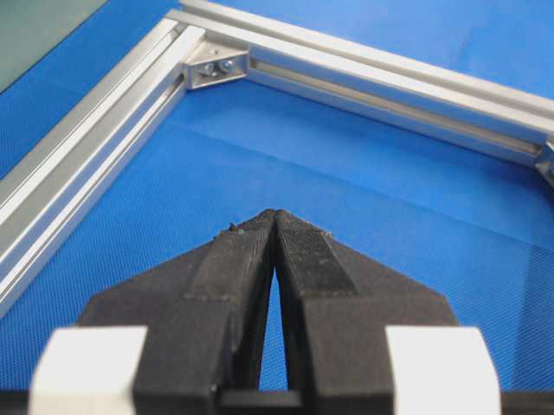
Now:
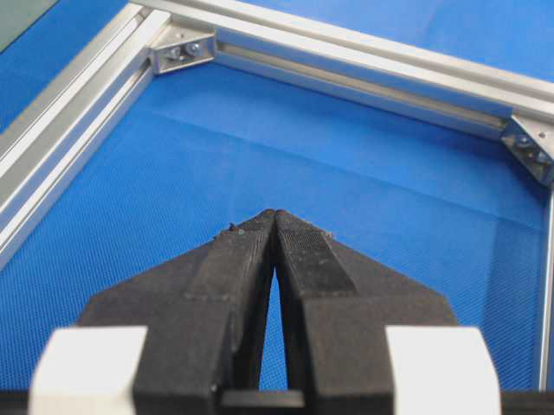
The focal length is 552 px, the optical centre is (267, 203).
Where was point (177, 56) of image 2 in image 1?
[210, 72]
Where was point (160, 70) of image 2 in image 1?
[193, 86]
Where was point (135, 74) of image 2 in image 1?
[168, 89]
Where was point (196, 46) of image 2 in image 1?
[230, 62]
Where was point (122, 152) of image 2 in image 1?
[154, 167]
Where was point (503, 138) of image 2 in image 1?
[537, 165]
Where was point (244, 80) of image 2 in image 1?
[276, 98]
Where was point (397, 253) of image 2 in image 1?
[429, 279]
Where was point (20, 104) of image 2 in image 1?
[54, 115]
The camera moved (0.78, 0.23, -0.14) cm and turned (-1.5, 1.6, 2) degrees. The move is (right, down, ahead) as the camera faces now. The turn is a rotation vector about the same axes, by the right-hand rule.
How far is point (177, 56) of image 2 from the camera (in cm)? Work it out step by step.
Match in image 1: (210, 72)
Lens distortion: small
With the camera's turn undone = (210, 72) rotated by (1.5, -1.6, -2) degrees = (189, 59)
Shift in x = 189 - 177 = 12 px
Pixels from centre = 189 - 267 = -78 px
Depth = (focal length × move right - pixels from centre × move ahead) / shift = (552 × 0.78 - (-78) × (-0.14)) / 12 = (430.56 - 10.92) / 12 = 419.64 / 12 = 35.0 cm
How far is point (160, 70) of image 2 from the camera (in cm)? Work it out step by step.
Match in image 1: (193, 86)
Lens distortion: small
With the camera's turn undone = (193, 86) rotated by (1.5, -1.6, -2) degrees = (172, 73)
Shift in x = 172 - 160 = 12 px
Pixels from centre = 172 - 267 = -95 px
Depth = (focal length × move right - pixels from centre × move ahead) / shift = (552 × 0.78 - (-95) × (-0.14)) / 12 = (430.56 - 13.3) / 12 = 417.26 / 12 = 34.8 cm
